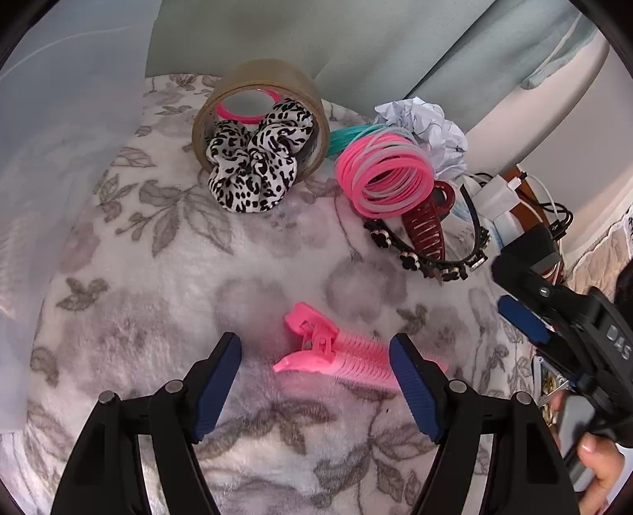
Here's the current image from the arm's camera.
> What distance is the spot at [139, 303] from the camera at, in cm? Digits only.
10.1
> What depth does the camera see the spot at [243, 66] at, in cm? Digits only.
12.0
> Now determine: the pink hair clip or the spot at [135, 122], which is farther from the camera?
spot at [135, 122]
